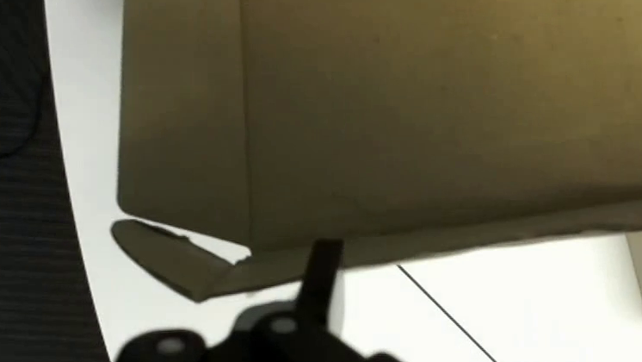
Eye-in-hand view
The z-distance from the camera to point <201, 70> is twenty-one centimetres.
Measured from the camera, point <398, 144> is twenty centimetres away.
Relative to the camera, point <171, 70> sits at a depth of twenty-one centimetres.
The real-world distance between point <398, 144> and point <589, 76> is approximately seven centimetres.
